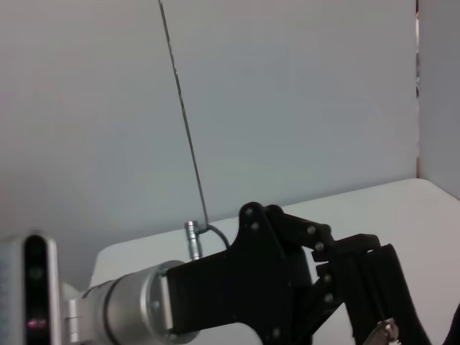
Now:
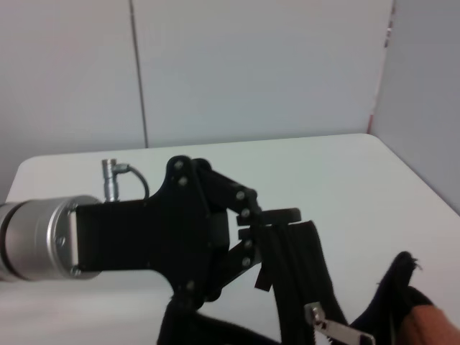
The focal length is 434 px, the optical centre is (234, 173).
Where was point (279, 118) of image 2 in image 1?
[327, 176]
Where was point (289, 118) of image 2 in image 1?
[336, 175]
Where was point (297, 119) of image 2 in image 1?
[344, 175]
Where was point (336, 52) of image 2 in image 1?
[370, 108]
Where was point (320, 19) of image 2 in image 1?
[349, 81]
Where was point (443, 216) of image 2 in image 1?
out of view
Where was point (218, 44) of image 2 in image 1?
[259, 119]
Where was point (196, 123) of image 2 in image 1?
[249, 193]
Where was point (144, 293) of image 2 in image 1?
out of view
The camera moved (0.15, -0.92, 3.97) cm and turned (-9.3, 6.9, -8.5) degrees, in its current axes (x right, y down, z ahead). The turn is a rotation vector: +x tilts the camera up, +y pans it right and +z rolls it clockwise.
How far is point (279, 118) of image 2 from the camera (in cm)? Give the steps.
Match in image 1: (327, 176)
Lens distortion: small
Without the rotation = (327, 176) rotated by (9.3, -6.9, 8.5) degrees = (278, 116)
Disparity in y = 116 - 118 = -2 px, too small to triangulate
Depth by eye: about 70.9 cm
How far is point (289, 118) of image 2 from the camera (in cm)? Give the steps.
Match in image 1: (336, 175)
Lens distortion: small
Without the rotation = (336, 175) rotated by (9.3, -6.9, 8.5) degrees = (287, 116)
Disparity in x = 287 - 289 = -2 px, too small to triangulate
Depth by eye: about 71.3 cm
